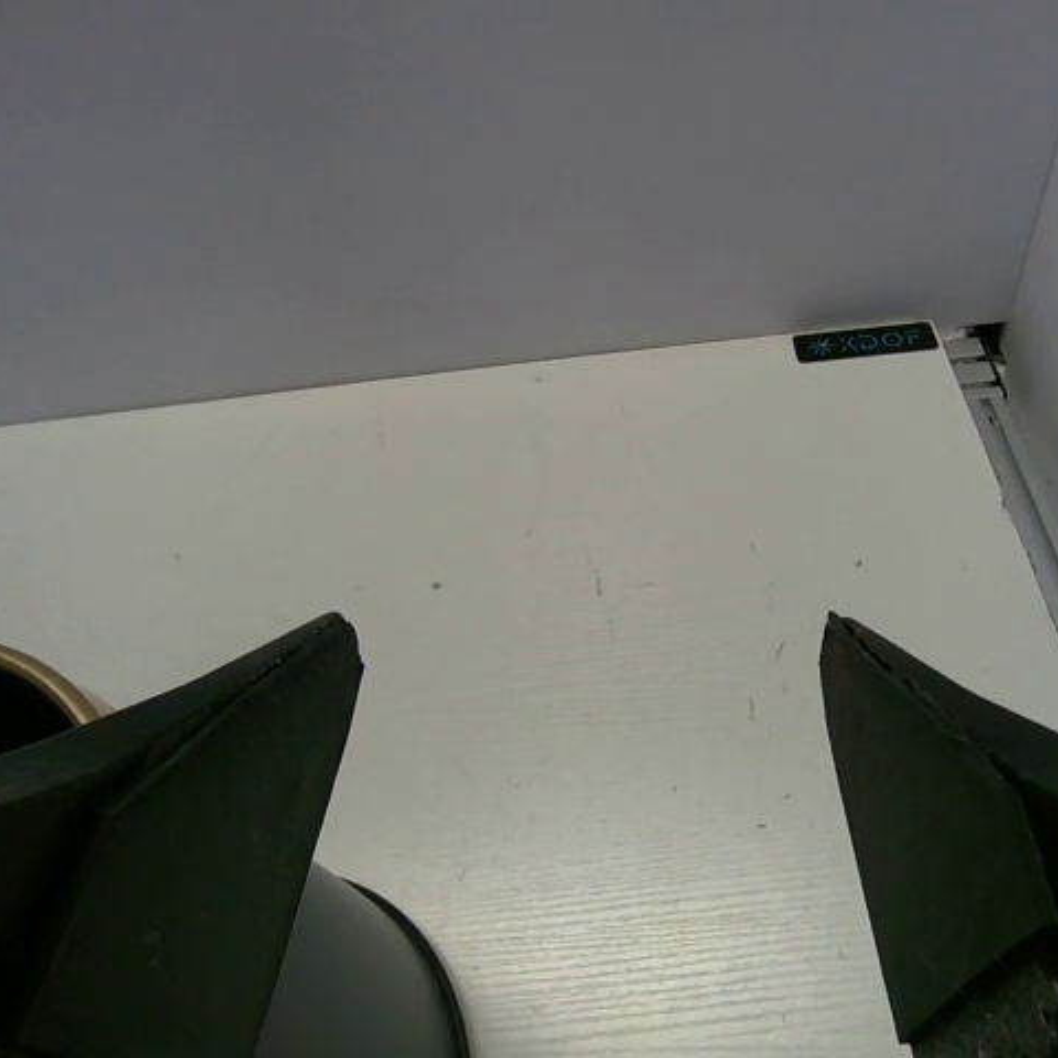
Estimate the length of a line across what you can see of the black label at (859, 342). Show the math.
Physical size: about 10.8 cm
Opposite edges: (797, 350), (932, 334)
Size in pixels = sqrt((932 - 797)^2 + (350 - 334)^2) = 136 px
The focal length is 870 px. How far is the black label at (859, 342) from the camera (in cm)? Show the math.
Depth = focal length * physical size / size in pixels = 870 * 10.8 / 136 = 69.1 cm
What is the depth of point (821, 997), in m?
0.413
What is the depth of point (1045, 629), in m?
0.516
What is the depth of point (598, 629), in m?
0.554
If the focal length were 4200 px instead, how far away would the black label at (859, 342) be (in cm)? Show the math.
Depth = focal length * physical size / size in pixels = 4200 * 10.8 / 136 = 333.5 cm
